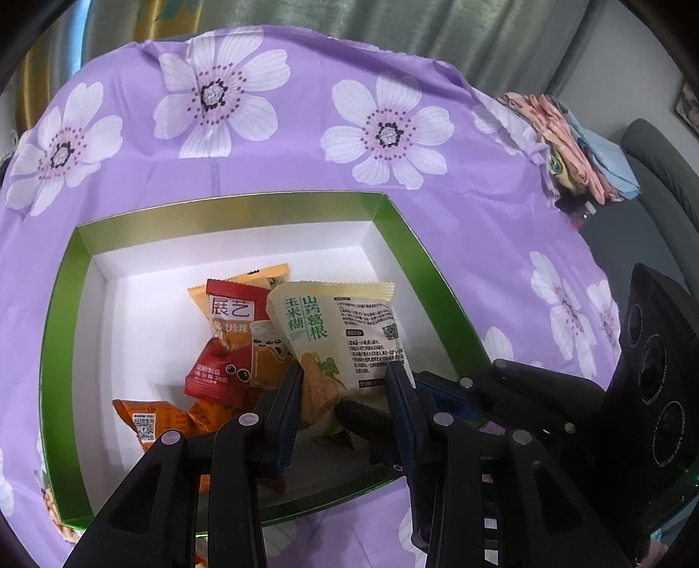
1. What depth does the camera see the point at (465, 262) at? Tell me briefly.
Close to 12.3 in.
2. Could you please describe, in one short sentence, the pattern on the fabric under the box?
It has large white flowers with dark centres on a purple background.
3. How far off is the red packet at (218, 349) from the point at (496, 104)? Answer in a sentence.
They're about 24.4 in apart.
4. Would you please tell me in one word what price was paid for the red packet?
Unknown.
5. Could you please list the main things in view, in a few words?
Open box, food packets, tablecloth, folded cloths, curtain, black gripper.
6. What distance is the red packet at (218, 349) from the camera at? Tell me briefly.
Roughly 5.1 in.
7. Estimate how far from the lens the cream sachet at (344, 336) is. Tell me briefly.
Approximately 4.8 in.
